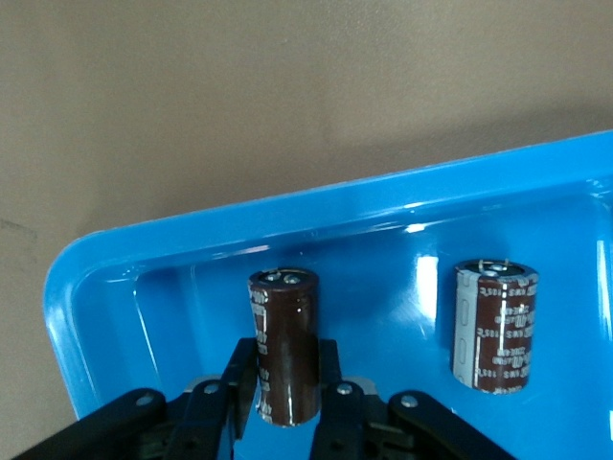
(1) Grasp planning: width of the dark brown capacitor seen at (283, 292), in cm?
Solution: 2.4 cm.
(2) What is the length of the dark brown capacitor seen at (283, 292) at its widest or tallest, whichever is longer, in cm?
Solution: 6.4 cm.
